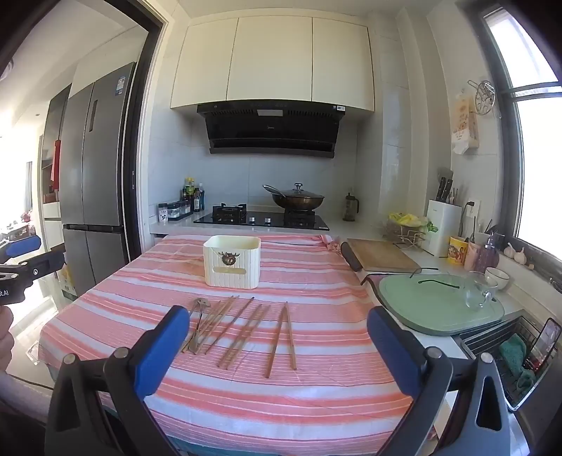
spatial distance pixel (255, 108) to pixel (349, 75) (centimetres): 61.4
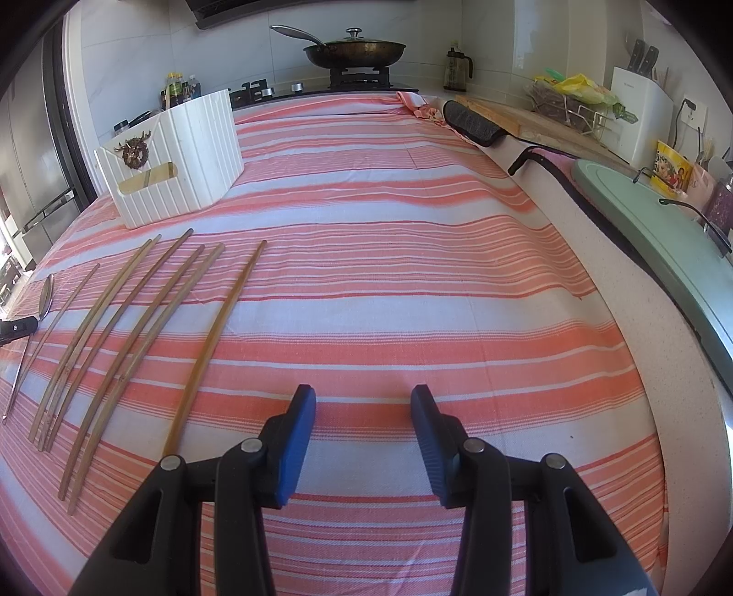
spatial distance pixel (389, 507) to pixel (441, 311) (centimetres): 10.6
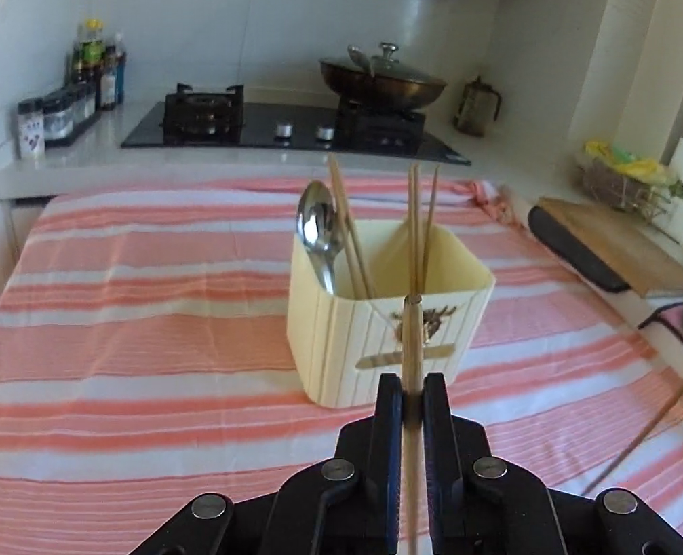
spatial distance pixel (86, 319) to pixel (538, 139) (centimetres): 109.8
